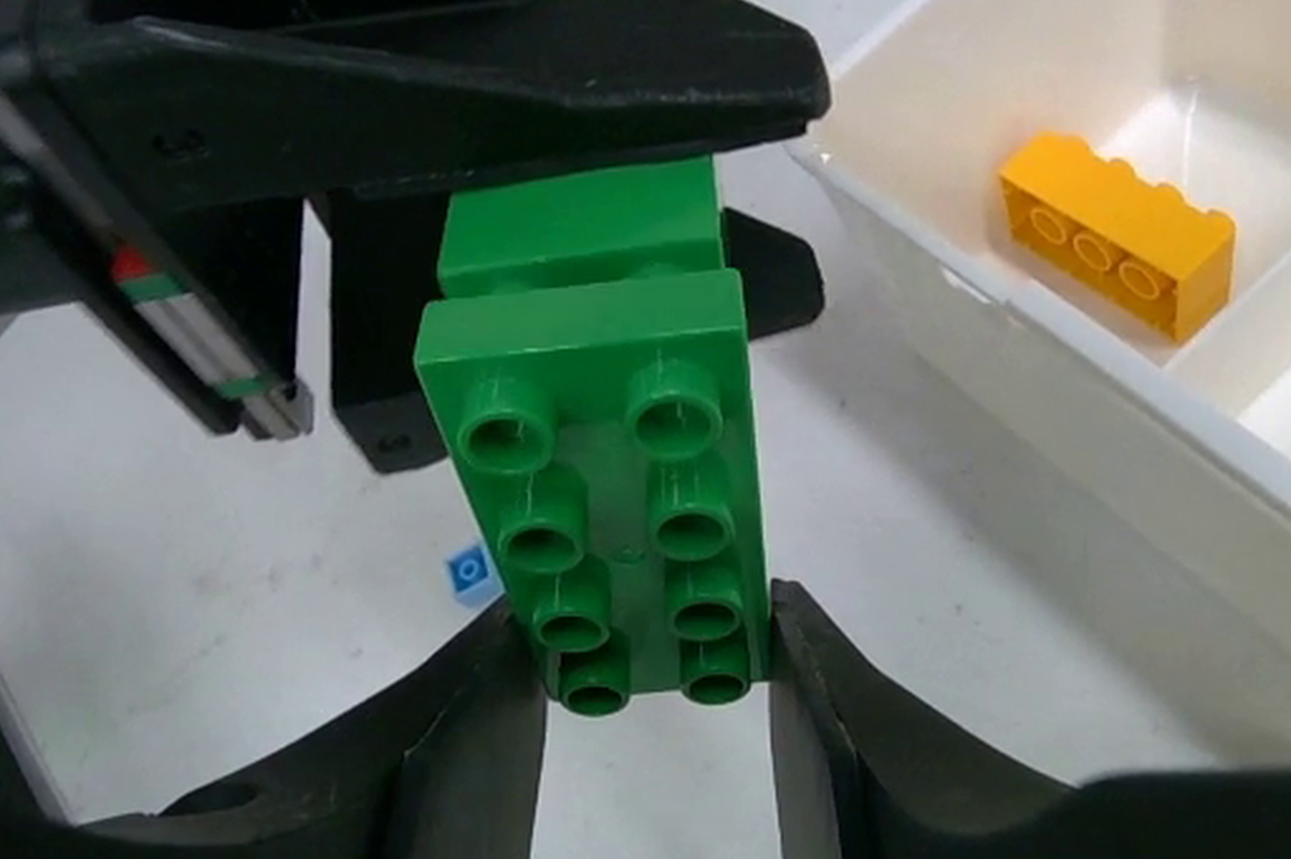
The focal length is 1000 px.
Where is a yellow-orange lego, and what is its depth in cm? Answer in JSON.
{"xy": [1115, 236], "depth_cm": 25.9}
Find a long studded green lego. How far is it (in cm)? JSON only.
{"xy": [615, 471], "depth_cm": 10.5}
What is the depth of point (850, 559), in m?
0.287
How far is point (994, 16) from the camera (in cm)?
25.4
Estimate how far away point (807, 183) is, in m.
0.352
